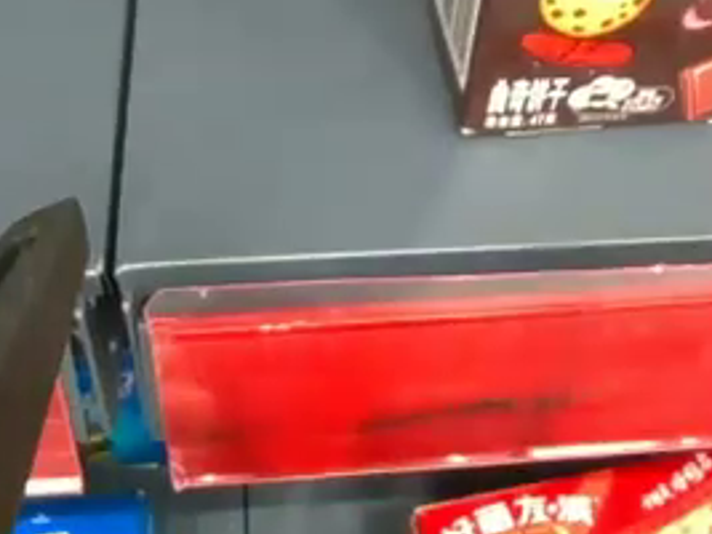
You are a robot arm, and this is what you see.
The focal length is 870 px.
Between point column 244, row 396 and point column 428, row 489, the more distant from the lens is point column 428, row 489.
Of the pair point column 246, row 300 and point column 265, row 161, the one farther out is point column 265, row 161.
Comparing point column 204, row 62 and point column 574, row 364, the smaller distance from the camera belongs to point column 574, row 364.
The straight-line distance between point column 574, row 364 and point column 204, row 62 is 4.2 inches.
The z-distance from the camera to point column 46, row 233 is 4.3 inches.
